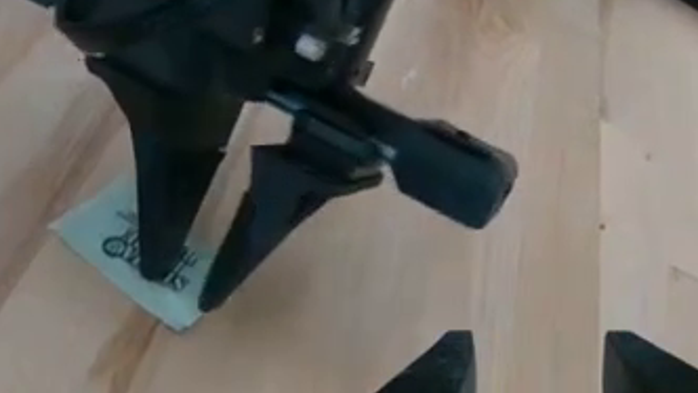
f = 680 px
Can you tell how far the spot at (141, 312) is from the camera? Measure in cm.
Roughly 26.0 cm.

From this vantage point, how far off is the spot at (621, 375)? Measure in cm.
Estimated at 8.8 cm.

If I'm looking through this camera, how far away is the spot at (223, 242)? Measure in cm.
The camera is 25.9 cm from the spot at (223, 242).

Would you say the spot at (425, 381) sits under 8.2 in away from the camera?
Yes

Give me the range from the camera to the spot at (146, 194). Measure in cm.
The spot at (146, 194) sits about 25.5 cm away.

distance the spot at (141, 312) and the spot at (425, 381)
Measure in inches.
Approximately 7.7 in.

